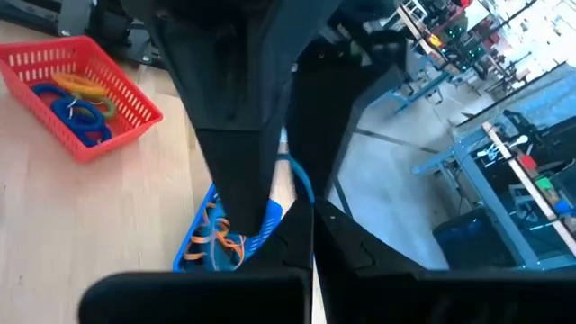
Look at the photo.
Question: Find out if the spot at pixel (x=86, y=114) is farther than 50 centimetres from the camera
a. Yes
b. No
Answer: b. No

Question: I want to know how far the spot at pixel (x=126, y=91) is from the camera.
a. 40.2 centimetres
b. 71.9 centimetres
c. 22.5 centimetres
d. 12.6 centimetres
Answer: a. 40.2 centimetres

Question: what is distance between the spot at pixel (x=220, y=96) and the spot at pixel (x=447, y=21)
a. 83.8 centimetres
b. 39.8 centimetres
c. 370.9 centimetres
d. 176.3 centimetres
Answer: c. 370.9 centimetres

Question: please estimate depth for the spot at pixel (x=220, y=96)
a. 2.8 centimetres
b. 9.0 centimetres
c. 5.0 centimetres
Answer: b. 9.0 centimetres

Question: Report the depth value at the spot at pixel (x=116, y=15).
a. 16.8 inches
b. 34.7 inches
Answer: a. 16.8 inches

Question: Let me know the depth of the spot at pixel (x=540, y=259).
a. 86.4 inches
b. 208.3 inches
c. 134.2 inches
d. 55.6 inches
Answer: a. 86.4 inches

